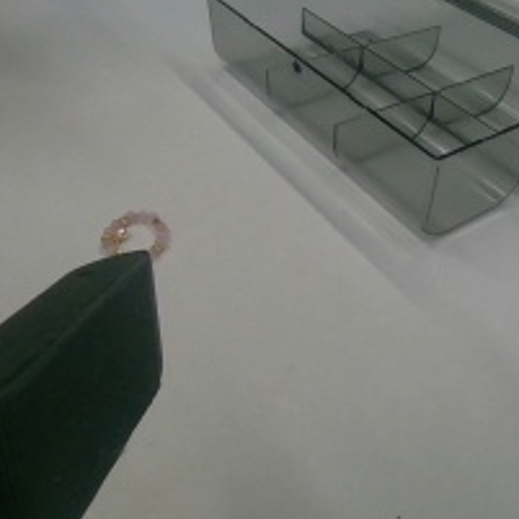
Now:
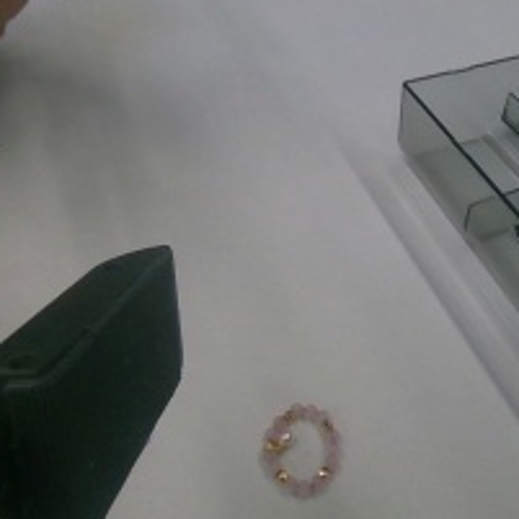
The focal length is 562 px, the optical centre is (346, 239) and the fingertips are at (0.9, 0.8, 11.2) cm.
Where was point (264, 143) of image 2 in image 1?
[97, 63]
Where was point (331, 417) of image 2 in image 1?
[160, 218]
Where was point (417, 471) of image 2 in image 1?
[233, 242]
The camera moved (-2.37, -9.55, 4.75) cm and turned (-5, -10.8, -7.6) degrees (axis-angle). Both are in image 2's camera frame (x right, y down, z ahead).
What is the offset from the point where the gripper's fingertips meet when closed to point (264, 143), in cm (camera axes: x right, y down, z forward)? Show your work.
Same point in image 1: (97, 63)
Lens distortion: small
With the camera's turn undone = (97, 63) rotated by (5, 10.8, 7.6) degrees = (236, -4)
Shift in y = -4 - 143 = -147 px
Pixels from centre = -4 - 239 = -243 px
Depth = (focal length · move down - pixels from centre · move ahead) / shift = (562 · (-9.55) - (-243) · 4.75) / (-147) = (-5367.1 - (-1154.25)) / (-147) = -4212.85 / (-147) = 28.7 cm
Right of the camera = (x - centre x) · depth / focal length = (264 - 346) · 28.7 / 562 = -4.2 cm
Down from the camera = (y - centre y) · depth / focal length = (143 - 239) · 28.7 / 562 = -4.9 cm
From the fingertips = (right, down, depth) - fingertips = (-4.2, -4.9, 28.7) - (0.9, 0.8, 11.2) = (-5.1, -5.7, 17.5) cm
Between the fingers? no
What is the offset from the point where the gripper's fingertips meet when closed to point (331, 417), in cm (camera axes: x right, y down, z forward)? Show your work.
Same point in image 1: (160, 218)
Lens distortion: small
With the camera's turn undone = (160, 218) rotated by (5, 10.8, 7.6) degrees = (278, 154)
Shift in y = 154 - 417 = -263 px
Pixels from centre = 154 - 239 = -85 px
Depth = (focal length · move down - pixels from centre · move ahead) / shift = (562 · (-9.55) - (-85) · 4.75) / (-263) = (-5367.1 - (-403.75)) / (-263) = -4963.35 / (-263) = 18.9 cm
Right of the camera = (x - centre x) · depth / focal length = (331 - 346) · 18.9 / 562 = -0.5 cm
Down from the camera = (y - centre y) · depth / focal length = (417 - 239) · 18.9 / 562 = 6.0 cm
From the fingertips = (right, down, depth) - fingertips = (-0.5, 6.0, 18.9) - (0.9, 0.8, 11.2) = (-1.4, 5.2, 7.7) cm
Between the fingers? no
